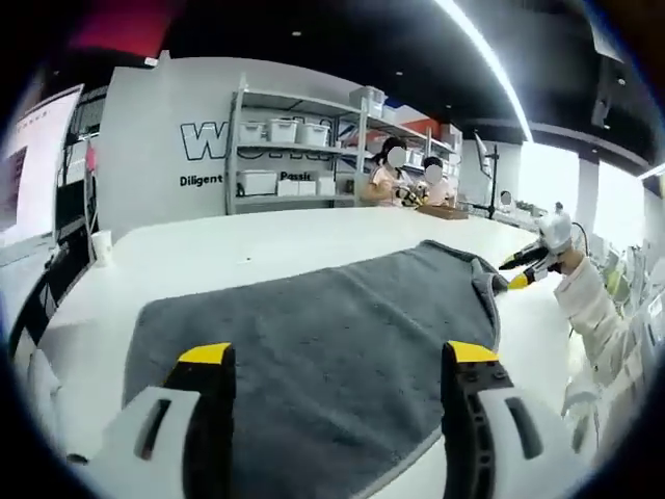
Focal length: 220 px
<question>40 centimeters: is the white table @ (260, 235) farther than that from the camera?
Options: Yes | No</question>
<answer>Yes</answer>
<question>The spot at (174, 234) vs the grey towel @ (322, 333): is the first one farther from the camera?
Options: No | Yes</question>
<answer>Yes</answer>
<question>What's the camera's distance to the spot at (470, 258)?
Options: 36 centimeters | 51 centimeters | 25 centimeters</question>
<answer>51 centimeters</answer>
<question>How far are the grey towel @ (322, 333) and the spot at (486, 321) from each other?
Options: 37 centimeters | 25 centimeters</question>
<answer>25 centimeters</answer>
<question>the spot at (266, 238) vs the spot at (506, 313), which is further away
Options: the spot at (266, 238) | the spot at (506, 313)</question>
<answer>the spot at (266, 238)</answer>
